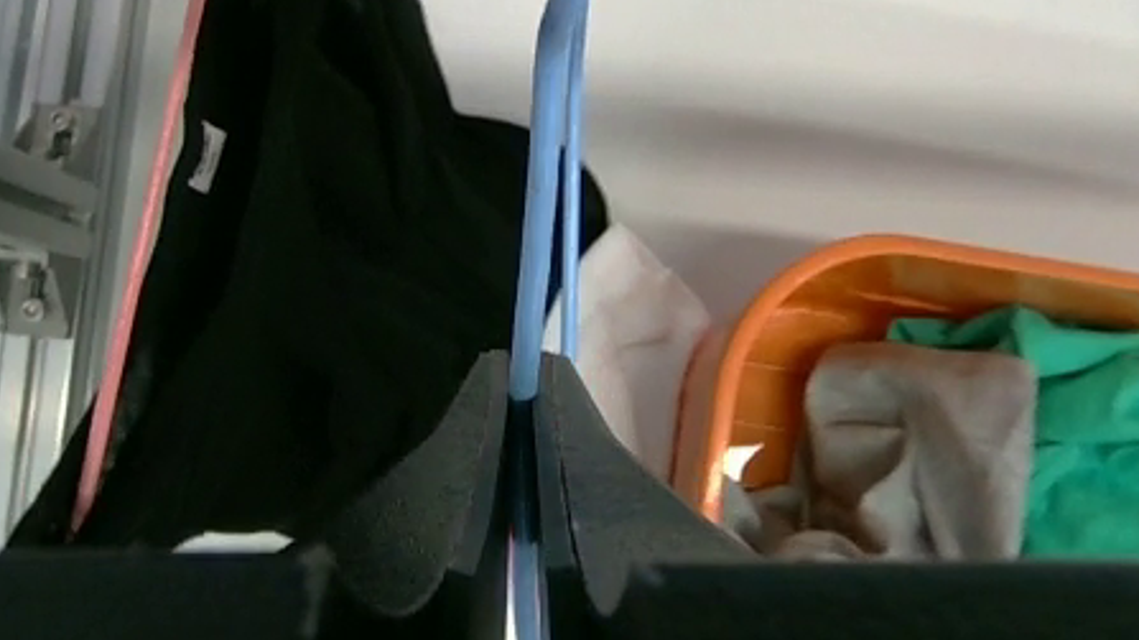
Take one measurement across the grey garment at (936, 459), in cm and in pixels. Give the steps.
Real size ≈ 11.2 cm
Edge pixels: (799, 447), (1028, 468)
Size in the image = √((1028 - 799)² + (468 - 447)²) = 230 px
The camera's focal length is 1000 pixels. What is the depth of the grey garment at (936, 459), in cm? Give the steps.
Distance = focal length × real size / size in the image = 1000 × 11.2 / 230 = 48.7 cm
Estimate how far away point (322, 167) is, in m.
0.387
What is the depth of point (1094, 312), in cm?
44.5
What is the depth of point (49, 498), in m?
0.244
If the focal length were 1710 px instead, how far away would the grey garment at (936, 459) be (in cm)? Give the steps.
Distance = focal length × real size / size in the image = 1710 × 11.2 / 230 = 83.3 cm
